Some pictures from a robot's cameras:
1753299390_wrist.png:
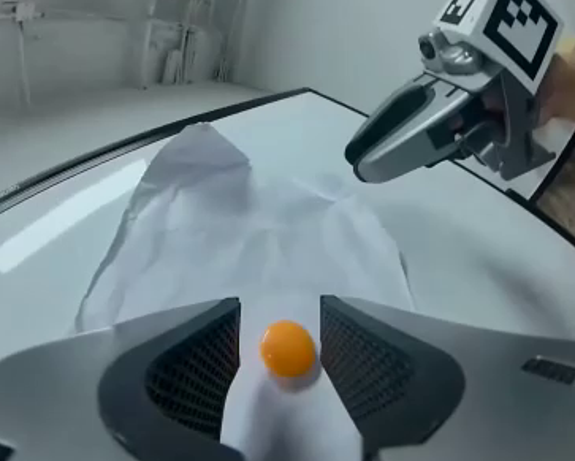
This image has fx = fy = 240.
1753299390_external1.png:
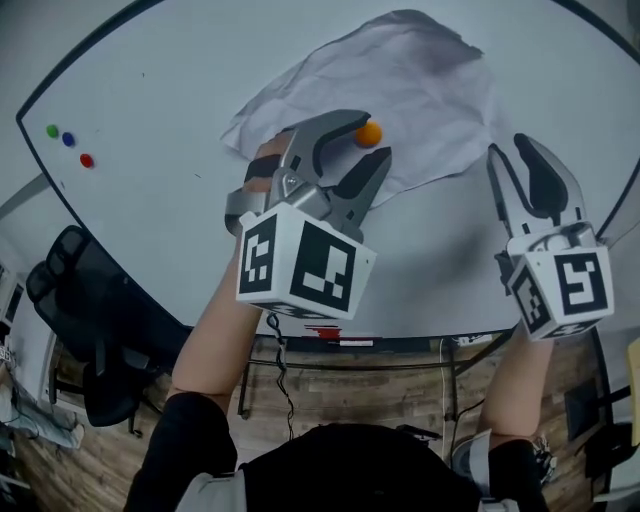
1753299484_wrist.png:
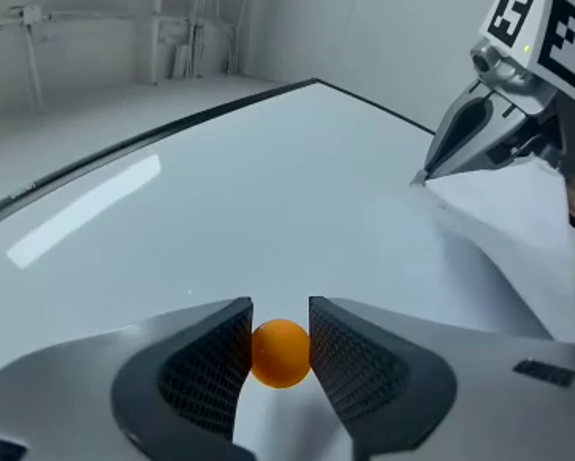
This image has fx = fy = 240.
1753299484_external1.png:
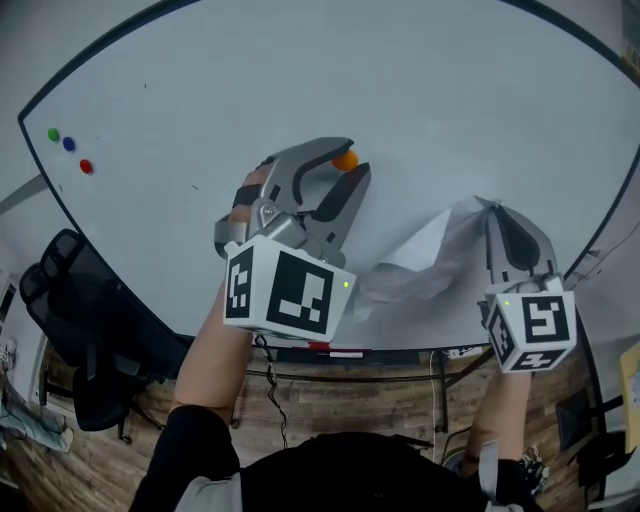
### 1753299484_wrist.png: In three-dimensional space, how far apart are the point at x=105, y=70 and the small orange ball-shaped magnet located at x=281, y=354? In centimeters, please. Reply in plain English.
Straight-line distance, the point at x=105, y=70 to the small orange ball-shaped magnet located at x=281, y=354: 171.1 cm.

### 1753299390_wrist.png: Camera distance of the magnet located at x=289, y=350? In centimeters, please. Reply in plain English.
The estimated depth of the magnet located at x=289, y=350 from the camera is 12.1 cm.

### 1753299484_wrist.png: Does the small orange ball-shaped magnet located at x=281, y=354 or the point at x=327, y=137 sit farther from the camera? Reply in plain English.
Measured from the camera, the farther of the small orange ball-shaped magnet located at x=281, y=354 and the point at x=327, y=137 is the point at x=327, y=137.

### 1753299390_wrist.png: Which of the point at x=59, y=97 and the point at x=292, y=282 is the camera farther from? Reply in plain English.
Of the point at x=59, y=97 and the point at x=292, y=282, the one with the larger depth is the point at x=59, y=97.

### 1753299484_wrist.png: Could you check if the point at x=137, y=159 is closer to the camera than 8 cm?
no

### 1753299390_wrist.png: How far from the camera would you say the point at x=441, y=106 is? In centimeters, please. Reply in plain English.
The point at x=441, y=106 is at a depth of 13.1 cm.

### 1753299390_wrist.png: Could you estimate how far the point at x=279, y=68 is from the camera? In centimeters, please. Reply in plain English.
Along the camera's viewing axis, the point at x=279, y=68 is 175.9 cm out.

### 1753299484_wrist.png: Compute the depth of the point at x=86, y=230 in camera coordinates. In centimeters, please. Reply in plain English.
Relative to the camera, the point at x=86, y=230 sits at a depth of 13.4 cm.

